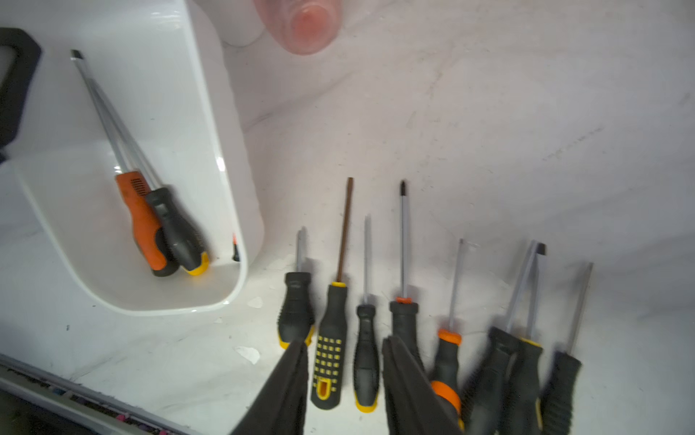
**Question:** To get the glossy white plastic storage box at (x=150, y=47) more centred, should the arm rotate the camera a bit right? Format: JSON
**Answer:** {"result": "no"}

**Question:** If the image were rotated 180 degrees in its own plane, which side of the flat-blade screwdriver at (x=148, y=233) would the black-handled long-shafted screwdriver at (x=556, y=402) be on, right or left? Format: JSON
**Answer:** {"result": "left"}

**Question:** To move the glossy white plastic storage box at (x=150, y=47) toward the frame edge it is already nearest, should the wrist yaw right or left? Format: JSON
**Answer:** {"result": "right"}

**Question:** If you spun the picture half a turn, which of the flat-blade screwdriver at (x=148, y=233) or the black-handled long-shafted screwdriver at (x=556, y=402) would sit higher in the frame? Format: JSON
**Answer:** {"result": "the black-handled long-shafted screwdriver"}

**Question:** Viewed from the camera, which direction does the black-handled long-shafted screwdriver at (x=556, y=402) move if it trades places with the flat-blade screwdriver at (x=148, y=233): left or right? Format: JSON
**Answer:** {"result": "left"}

